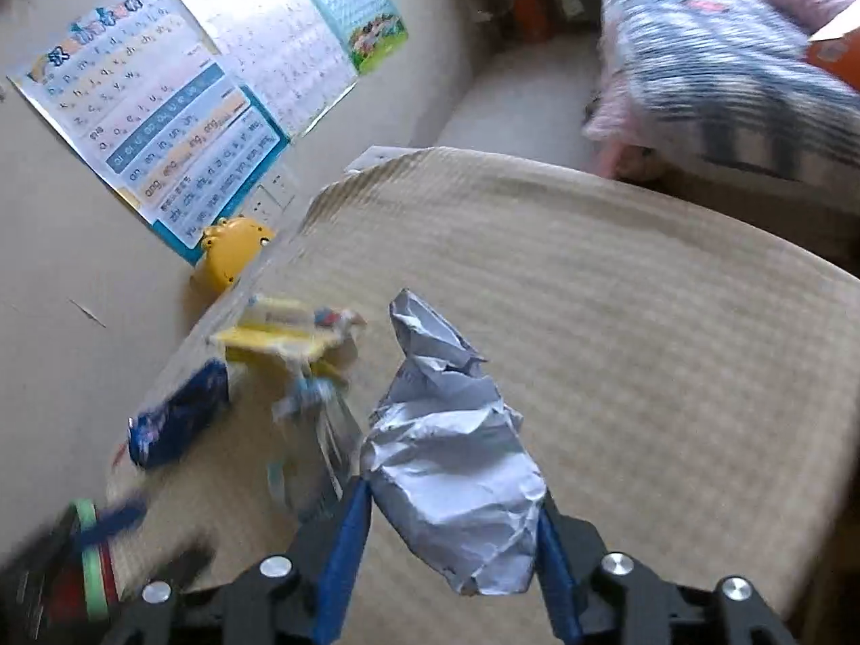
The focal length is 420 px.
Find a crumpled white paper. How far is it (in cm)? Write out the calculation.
Position in the image: (450, 458)
Opposite edges: (375, 501), (512, 409)
Apparent size = √((512 - 375)² + (501 - 409)²) = 165 px
Physical size ≈ 4.6 cm
Distance from the camera = focal length × physical size / apparent size = 420 × 4.6 / 165 = 11.7 cm
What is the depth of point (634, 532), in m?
0.162
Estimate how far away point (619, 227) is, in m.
0.247
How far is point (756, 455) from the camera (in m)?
0.151
